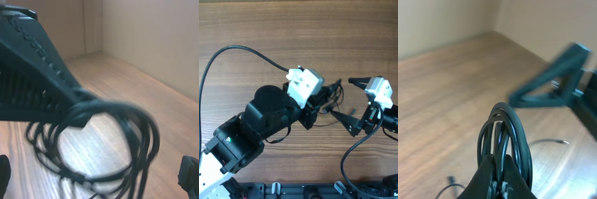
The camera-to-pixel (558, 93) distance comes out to 6.9 inches.
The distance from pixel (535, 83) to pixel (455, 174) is 13.6 inches.
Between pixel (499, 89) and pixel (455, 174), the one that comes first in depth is pixel (455, 174).
